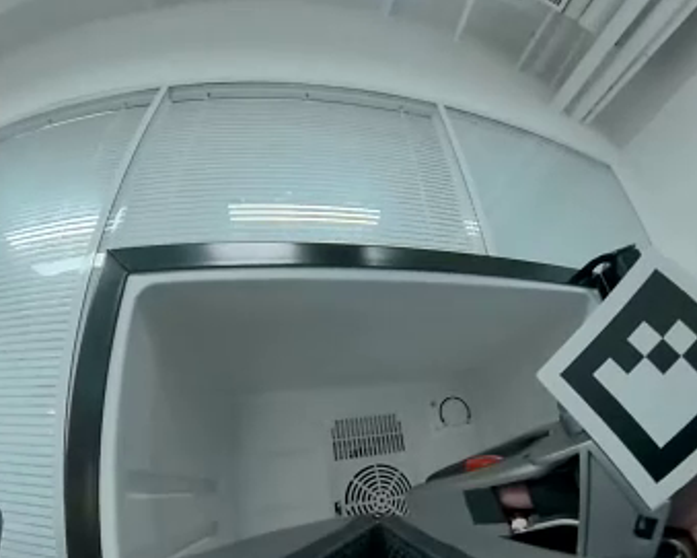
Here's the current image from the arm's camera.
Which of the two, point <346, 79> or point <527, 328>, is further from the camera? -> point <346, 79>
Which of the two, point <389, 552> or point <636, 225>, is further from the camera? -> point <636, 225>
Which of the two, point <558, 237> or point <179, 484>, is further from the camera? -> point <558, 237>
What's the length of the vector from point <179, 484> to point <636, 225>? -> 1907 mm
what is distance between point <527, 328> and point <346, 79> -> 1352 mm
How far off is point <342, 149> from whoever took this picture? -> 1056 mm
